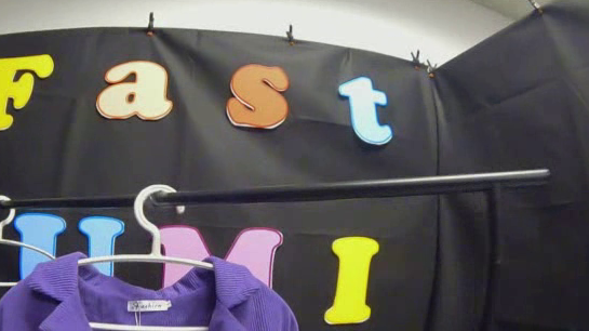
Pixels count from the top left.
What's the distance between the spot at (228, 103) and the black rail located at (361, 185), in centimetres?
79 centimetres
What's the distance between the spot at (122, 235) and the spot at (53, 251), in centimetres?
20 centimetres
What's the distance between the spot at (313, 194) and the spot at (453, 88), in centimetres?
122 centimetres
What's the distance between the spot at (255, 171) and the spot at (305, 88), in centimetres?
37 centimetres
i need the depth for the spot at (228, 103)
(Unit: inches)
40 inches
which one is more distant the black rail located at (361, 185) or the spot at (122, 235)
The spot at (122, 235)
